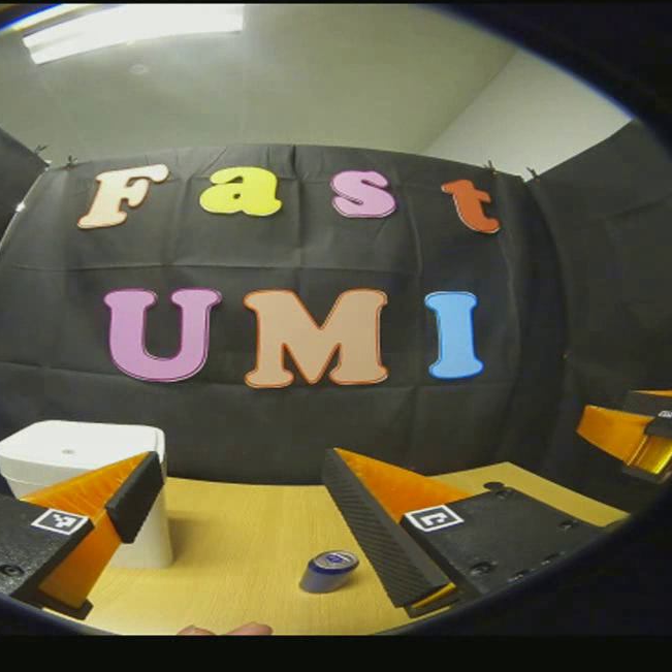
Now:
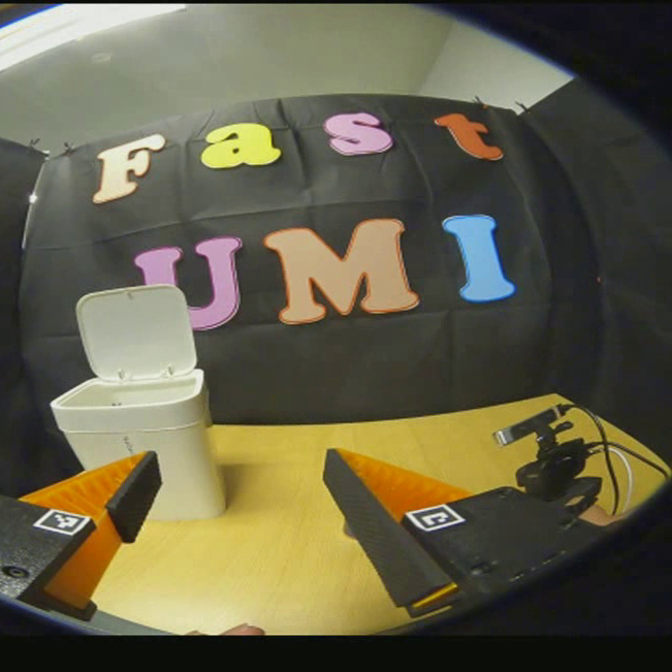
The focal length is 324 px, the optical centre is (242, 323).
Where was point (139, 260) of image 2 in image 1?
[110, 299]
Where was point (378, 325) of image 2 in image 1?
[342, 396]
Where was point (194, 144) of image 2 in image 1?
[197, 181]
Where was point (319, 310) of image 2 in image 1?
[287, 376]
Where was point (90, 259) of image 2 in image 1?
[59, 287]
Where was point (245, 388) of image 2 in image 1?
[197, 446]
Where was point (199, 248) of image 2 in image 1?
[175, 296]
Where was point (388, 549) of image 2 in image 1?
on the gripper
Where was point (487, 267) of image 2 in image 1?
[460, 345]
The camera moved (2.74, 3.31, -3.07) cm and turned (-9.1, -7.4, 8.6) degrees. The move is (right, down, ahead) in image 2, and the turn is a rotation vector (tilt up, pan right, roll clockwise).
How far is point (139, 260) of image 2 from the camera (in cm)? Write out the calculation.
Same point in image 1: (110, 299)
Lens distortion: too large to triangulate
Depth by eye ≈ 87.0 cm
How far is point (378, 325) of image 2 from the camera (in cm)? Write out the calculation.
Same point in image 1: (342, 396)
Lens distortion: too large to triangulate
Depth by eye ≈ 74.4 cm
